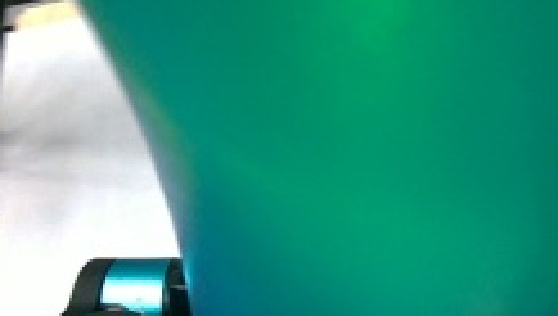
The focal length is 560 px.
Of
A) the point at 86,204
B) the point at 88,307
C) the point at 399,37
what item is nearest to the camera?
the point at 399,37

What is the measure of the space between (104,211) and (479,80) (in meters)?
0.264

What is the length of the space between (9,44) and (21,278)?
24.1 cm

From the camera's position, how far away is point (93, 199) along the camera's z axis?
29.0 cm

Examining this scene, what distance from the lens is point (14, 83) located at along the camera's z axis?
389 mm

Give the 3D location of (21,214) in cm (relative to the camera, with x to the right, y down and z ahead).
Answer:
(-12.8, 2.9, 28.8)

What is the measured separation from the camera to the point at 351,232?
0.048 metres

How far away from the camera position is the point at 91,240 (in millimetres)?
268

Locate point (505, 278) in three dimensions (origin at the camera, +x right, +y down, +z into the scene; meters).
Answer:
(0.020, 0.011, 0.047)

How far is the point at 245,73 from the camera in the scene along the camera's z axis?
46mm

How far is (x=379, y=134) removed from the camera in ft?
0.146

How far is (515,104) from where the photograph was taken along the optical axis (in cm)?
4.2

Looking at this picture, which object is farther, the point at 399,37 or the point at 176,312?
the point at 176,312

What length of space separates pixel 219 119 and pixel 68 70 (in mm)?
374

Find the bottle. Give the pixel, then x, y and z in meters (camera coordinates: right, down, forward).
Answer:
(471, 183), at (0.016, 0.002, 0.044)

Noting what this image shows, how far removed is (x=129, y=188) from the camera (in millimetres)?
294

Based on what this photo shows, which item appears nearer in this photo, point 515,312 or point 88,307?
point 515,312
